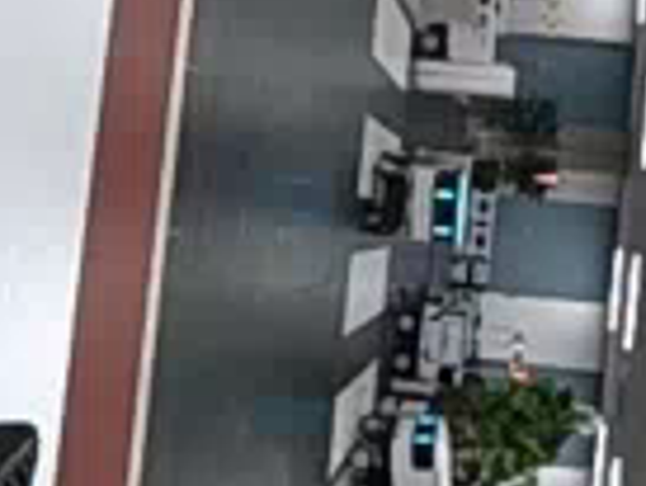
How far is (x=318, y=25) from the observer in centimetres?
508.0

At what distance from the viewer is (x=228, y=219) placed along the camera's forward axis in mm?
4010

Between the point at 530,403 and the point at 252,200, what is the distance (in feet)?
17.216

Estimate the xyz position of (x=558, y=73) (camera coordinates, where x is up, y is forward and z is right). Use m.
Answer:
(1.681, 9.876, 2.345)

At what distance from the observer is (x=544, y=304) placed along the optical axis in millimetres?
9992

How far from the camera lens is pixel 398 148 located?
8.495 metres

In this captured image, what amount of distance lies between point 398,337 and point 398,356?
6.87 inches

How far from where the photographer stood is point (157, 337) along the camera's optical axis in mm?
3395

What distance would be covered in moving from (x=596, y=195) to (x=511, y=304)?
1358mm

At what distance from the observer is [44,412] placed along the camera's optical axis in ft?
2.096

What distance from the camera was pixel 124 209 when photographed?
3.023 m

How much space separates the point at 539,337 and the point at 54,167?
31.914 ft

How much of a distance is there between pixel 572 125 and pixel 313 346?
4988 millimetres

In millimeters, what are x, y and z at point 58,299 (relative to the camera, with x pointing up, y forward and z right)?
(-32, 631, -154)

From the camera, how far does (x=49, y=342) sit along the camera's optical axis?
2.053ft

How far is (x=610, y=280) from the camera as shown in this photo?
985.2cm

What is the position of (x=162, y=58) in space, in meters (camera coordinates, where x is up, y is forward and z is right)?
(0.549, 3.077, -0.466)
